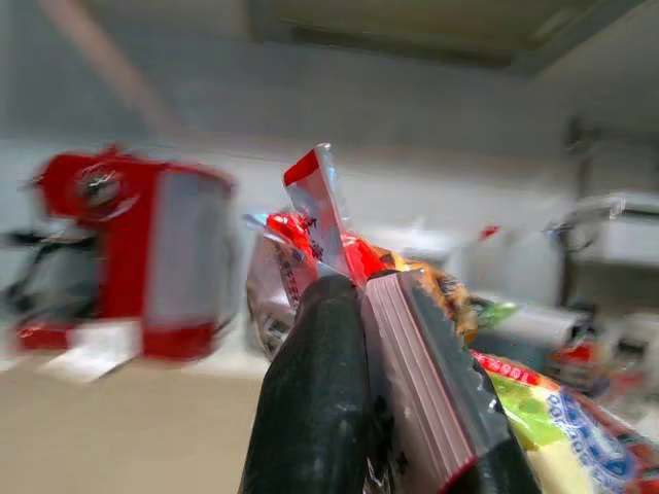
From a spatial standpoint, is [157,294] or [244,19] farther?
[244,19]

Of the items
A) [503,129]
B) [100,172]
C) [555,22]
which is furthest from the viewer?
[503,129]

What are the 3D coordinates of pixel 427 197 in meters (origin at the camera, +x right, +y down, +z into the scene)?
(0.200, -0.093, 0.843)

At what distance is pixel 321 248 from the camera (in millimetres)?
109

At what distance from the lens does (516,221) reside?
86.1cm

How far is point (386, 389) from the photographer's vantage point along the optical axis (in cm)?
6.5

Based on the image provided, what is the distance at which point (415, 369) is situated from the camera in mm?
62

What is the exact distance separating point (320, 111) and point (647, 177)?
2.340ft

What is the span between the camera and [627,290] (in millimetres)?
838

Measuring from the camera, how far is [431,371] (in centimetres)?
6.1

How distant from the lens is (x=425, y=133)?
0.845 metres

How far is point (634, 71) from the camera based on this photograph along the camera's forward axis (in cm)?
80.1

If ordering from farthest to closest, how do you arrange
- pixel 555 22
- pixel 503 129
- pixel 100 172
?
pixel 503 129
pixel 555 22
pixel 100 172

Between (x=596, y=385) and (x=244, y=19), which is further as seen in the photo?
(x=244, y=19)

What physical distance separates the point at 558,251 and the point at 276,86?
23.81 inches

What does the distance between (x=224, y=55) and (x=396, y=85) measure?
354mm

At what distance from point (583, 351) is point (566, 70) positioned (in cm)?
56.6

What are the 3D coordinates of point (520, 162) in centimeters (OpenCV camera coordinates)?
(39.8, -16.9, 86.2)

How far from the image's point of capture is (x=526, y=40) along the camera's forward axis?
755 mm

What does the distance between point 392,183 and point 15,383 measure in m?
0.664

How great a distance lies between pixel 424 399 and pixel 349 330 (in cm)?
1.5

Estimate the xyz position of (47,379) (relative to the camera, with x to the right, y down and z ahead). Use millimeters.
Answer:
(-318, 154, 470)
